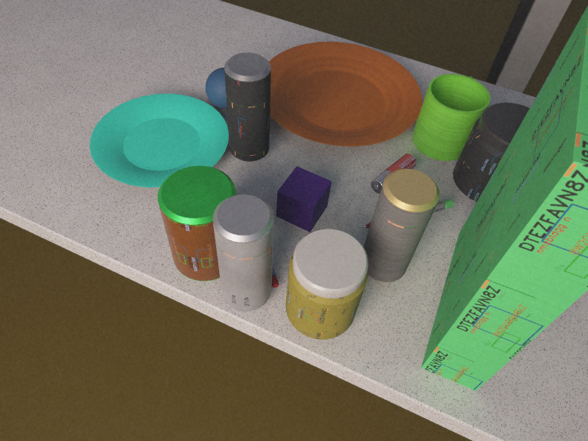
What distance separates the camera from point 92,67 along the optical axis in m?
0.74

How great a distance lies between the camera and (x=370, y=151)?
0.66 metres

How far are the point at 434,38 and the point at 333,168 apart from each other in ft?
6.18

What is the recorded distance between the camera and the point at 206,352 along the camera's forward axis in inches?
49.63

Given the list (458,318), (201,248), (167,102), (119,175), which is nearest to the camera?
(458,318)

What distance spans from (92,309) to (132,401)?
0.29 m

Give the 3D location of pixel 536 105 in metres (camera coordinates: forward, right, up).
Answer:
(0.404, 0.204, 0.097)

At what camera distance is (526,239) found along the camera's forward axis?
297mm

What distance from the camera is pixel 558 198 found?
0.27 meters

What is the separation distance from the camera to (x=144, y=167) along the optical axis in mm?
613

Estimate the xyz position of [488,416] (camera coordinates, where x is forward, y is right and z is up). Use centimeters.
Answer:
(45.2, 18.3, -18.5)

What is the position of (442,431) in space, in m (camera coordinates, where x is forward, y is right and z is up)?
(1.173, 0.364, -0.517)

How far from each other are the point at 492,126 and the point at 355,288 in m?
0.27

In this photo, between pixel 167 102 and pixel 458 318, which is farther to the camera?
pixel 167 102

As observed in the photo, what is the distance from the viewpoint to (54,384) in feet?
3.90

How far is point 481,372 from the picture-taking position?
17.13 inches

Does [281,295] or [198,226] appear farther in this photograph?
[281,295]

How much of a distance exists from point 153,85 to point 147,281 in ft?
1.09

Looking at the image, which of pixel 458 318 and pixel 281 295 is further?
pixel 281 295

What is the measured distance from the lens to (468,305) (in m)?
0.37

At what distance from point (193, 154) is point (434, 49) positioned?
6.124 feet

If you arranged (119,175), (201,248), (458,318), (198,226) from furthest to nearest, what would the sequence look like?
(119,175) > (201,248) > (198,226) > (458,318)

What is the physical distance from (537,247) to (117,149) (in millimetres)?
515
